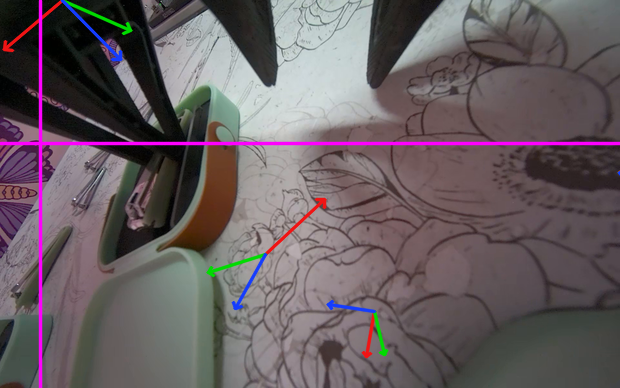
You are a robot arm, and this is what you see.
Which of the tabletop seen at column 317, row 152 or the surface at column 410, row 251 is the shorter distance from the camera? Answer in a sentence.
Of the tabletop seen at column 317, row 152 and the surface at column 410, row 251, the lower depth value goes to the surface at column 410, row 251.
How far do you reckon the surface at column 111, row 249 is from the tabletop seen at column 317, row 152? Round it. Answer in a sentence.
distance from the surface at column 111, row 249 to the tabletop seen at column 317, row 152 is roughly 6in
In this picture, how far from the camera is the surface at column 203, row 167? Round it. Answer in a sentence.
The camera sees the surface at column 203, row 167 at a depth of 4in.
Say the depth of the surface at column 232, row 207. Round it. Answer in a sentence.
The range from the camera to the surface at column 232, row 207 is 5in.
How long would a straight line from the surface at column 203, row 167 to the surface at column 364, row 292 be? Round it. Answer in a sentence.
distance from the surface at column 203, row 167 to the surface at column 364, row 292 is roughly 4in
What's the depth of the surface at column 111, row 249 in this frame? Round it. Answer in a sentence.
The estimated depth of the surface at column 111, row 249 from the camera is 5in.
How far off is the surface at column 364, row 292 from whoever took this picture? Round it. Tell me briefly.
The depth of the surface at column 364, row 292 is 3in.
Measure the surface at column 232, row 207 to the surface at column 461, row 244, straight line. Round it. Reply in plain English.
Straight-line distance, the surface at column 232, row 207 to the surface at column 461, row 244: 4in.
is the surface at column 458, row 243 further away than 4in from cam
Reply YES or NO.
NO
